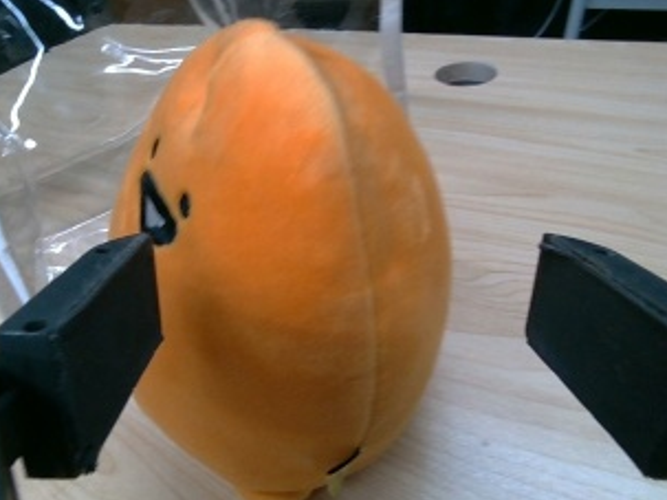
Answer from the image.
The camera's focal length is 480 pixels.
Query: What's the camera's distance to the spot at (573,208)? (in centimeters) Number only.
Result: 26.8
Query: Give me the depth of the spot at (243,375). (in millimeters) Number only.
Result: 115
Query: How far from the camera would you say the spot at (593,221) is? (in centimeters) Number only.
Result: 25.9
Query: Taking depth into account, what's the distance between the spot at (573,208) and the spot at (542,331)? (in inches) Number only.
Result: 7.7
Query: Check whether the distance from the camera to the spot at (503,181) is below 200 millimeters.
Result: Nope.
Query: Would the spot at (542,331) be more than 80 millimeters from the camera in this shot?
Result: Yep.
